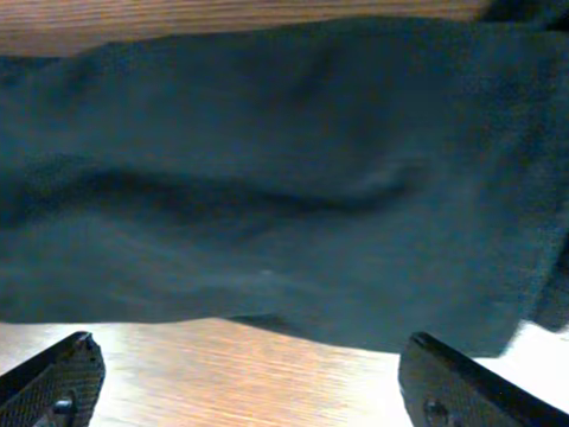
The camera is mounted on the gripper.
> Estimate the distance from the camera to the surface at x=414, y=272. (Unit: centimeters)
14.4
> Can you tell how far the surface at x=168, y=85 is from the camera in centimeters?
14.2
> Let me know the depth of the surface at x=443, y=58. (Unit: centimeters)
10.5
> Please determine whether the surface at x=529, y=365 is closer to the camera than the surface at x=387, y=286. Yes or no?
no
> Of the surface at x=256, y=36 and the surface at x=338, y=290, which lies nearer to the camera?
surface at x=256, y=36
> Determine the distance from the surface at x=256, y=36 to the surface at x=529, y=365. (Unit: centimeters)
18.1
